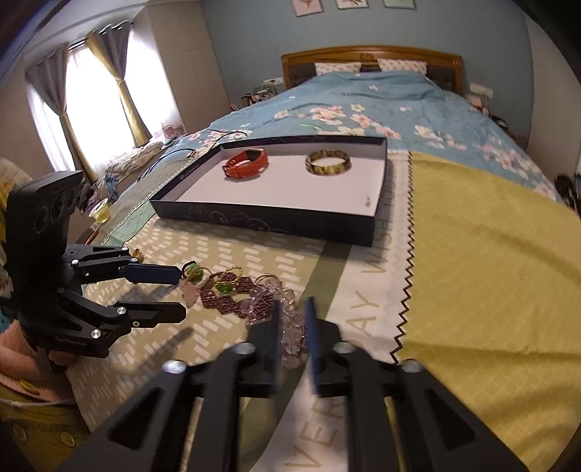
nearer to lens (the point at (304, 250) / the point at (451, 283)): the point at (451, 283)
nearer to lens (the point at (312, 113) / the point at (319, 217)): the point at (319, 217)
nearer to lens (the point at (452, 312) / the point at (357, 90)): the point at (452, 312)
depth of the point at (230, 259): 199 millimeters
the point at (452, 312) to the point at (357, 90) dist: 1432 millimeters
